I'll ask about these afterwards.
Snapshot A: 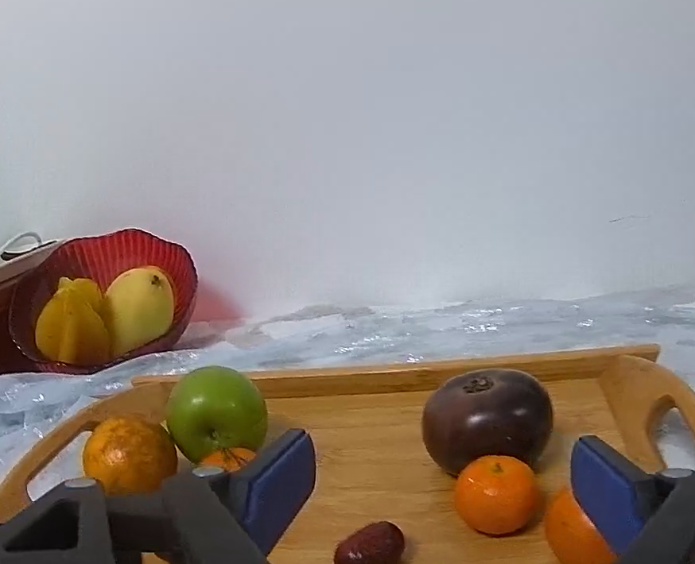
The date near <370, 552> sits 0.22 meters from the camera.
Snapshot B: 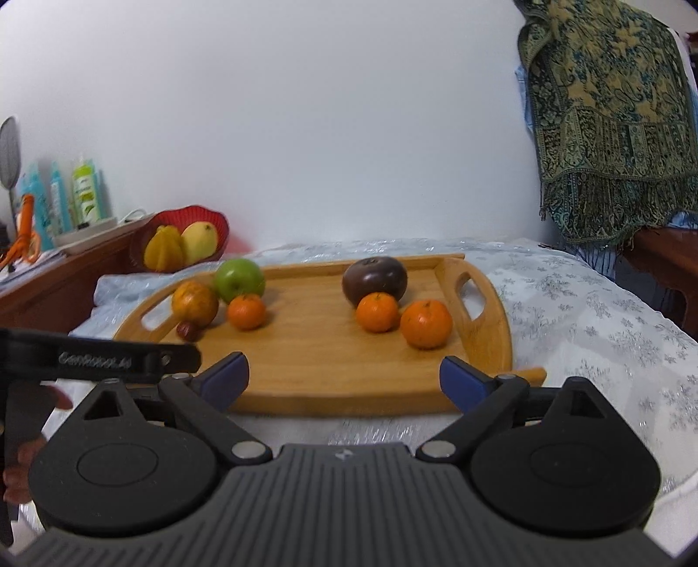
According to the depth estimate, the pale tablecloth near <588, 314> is 0.28 meters from the camera.
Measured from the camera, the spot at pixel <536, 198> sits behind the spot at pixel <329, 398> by 0.48 meters.
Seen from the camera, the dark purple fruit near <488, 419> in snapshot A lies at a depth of 0.27 meters.
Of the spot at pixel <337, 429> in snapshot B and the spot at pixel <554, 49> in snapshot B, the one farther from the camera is the spot at pixel <554, 49> in snapshot B.
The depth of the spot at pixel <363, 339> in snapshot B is 0.28 meters.
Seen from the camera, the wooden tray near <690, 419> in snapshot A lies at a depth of 0.25 meters.
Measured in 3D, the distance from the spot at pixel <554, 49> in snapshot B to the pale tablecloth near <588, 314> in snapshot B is 0.64 meters.
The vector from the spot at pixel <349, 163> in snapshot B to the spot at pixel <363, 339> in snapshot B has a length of 0.51 meters.
